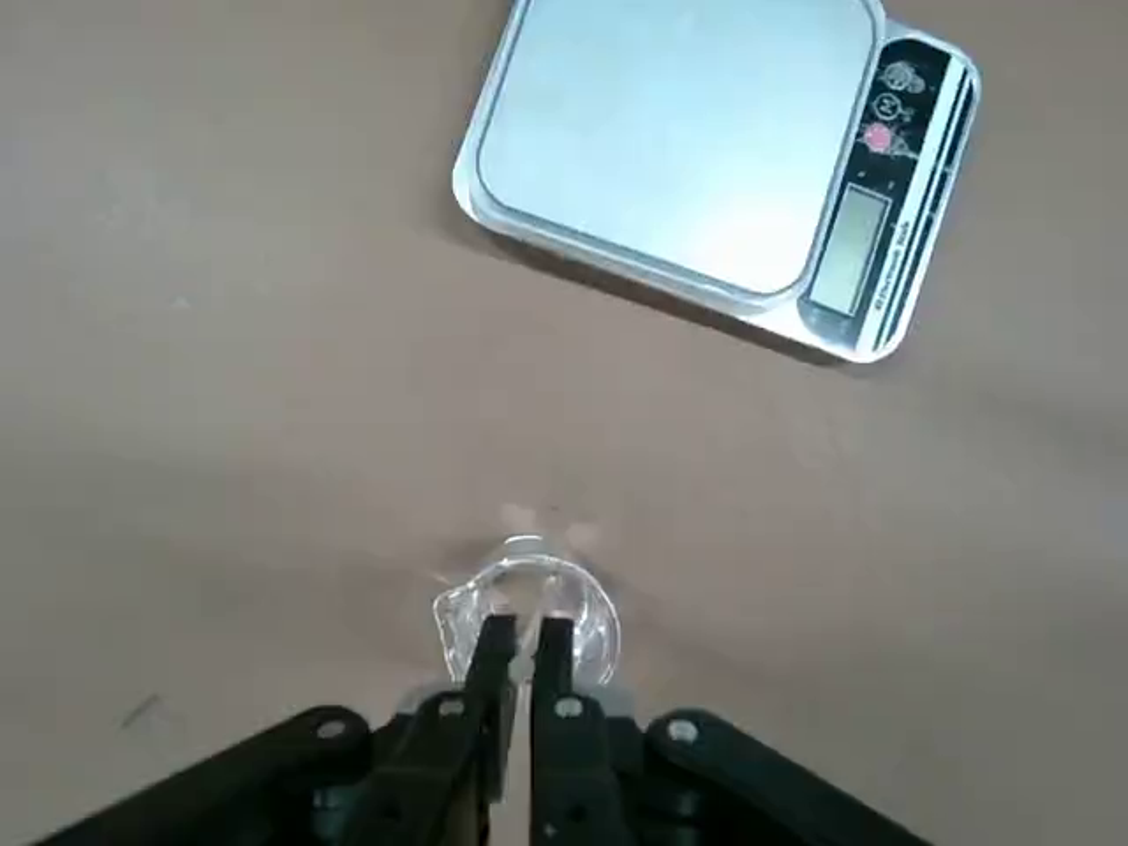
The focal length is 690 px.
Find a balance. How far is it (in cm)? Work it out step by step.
Position in the image: (679, 141)
Endpoints: (498, 47), (943, 211)
Size in the image = sqrt((943 - 498)**2 + (211 - 47)**2) = 474 px
True size ~ 19.9 cm
Distance = focal length * true size / size in the image = 690 * 19.9 / 474 = 29.0 cm
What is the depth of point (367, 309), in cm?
29.5
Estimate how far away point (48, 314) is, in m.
0.285
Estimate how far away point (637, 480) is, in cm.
30.1
